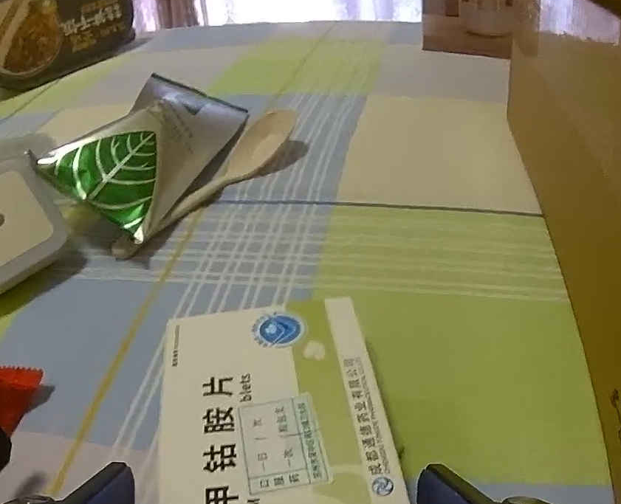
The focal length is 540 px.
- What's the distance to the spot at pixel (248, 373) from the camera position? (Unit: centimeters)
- The depth of the spot at pixel (248, 373) is 15.6 centimeters.
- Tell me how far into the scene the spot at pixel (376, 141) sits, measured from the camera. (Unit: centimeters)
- The distance from the camera to the spot at pixel (376, 141) is 37.6 centimeters.
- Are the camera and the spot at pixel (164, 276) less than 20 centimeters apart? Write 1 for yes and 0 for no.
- 0
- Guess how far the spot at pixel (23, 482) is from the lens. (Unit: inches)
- The camera is separated from the spot at pixel (23, 482) by 6.7 inches.
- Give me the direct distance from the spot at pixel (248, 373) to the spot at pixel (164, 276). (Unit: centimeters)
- The real-world distance between the spot at pixel (248, 373) and the spot at pixel (164, 276) is approximately 12.6 centimeters.
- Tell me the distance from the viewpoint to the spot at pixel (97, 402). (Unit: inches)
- In camera coordinates, the spot at pixel (97, 402) has a depth of 7.9 inches.
